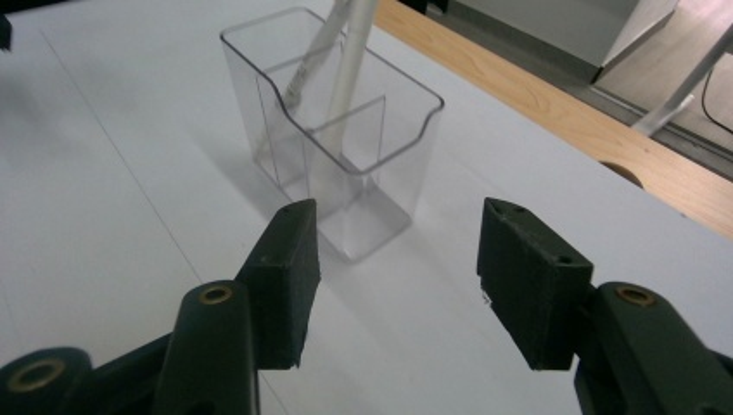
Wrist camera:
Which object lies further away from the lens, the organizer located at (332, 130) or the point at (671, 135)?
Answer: The point at (671, 135)
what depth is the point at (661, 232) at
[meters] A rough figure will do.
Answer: 0.27m
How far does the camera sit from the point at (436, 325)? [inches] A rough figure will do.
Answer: 9in
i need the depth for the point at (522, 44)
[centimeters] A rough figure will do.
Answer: 157cm
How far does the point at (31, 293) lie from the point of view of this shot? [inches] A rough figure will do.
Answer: 9in
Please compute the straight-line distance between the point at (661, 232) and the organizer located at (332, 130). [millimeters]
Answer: 246mm
